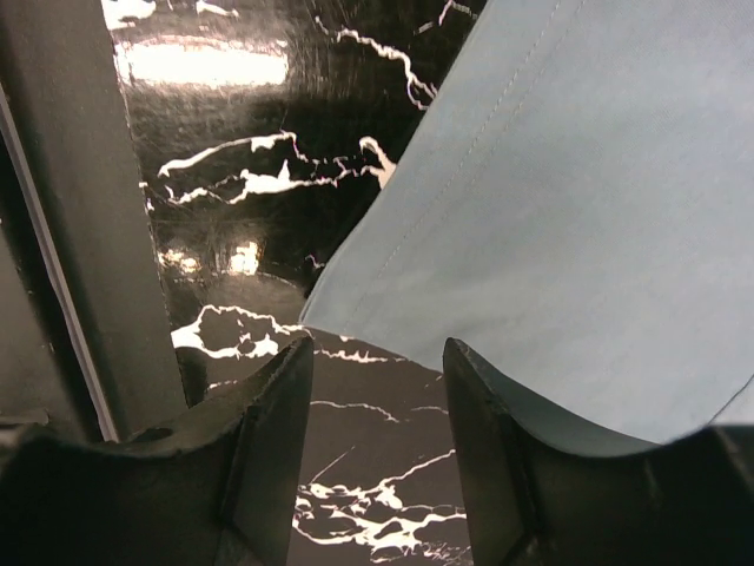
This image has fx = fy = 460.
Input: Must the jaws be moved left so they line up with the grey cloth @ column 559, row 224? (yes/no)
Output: no
